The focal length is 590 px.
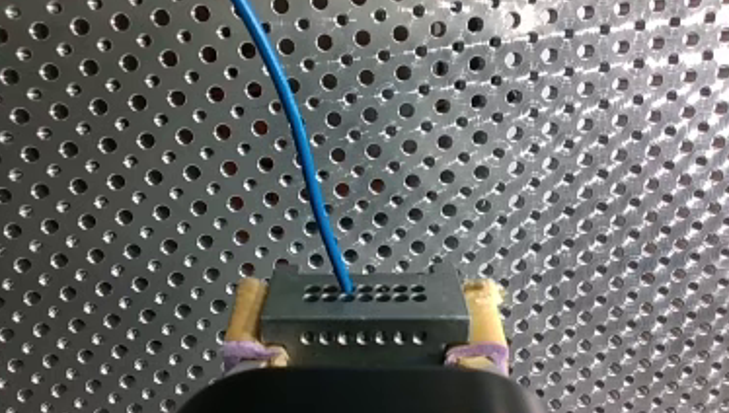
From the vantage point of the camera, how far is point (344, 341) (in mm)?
102

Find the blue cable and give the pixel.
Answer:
[295, 133]

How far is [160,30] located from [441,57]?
0.141 m

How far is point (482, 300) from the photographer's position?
11.1cm

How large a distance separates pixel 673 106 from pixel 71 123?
31.7cm

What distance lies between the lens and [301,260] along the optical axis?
0.326 meters

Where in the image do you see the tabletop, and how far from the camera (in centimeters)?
(90, 162), 30.6 centimeters

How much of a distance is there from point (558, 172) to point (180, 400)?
25.2 centimetres

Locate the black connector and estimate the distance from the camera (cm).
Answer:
(363, 310), 10.1 cm

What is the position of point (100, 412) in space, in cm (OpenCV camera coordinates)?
(-15.6, 12.1, 34.4)

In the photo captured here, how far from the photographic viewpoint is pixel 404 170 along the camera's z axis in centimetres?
31.8

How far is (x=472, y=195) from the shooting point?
0.325 meters

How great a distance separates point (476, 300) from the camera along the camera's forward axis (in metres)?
0.111

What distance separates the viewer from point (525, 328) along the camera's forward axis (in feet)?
1.152

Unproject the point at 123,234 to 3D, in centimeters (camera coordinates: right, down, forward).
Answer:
(-12.9, 1.5, 31.4)

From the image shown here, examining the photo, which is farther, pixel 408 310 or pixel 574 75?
pixel 574 75

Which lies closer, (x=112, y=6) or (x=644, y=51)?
(x=112, y=6)

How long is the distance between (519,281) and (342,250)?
0.105 meters

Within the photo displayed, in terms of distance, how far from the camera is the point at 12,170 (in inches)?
11.87

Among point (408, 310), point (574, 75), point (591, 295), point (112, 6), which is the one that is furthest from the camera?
point (591, 295)
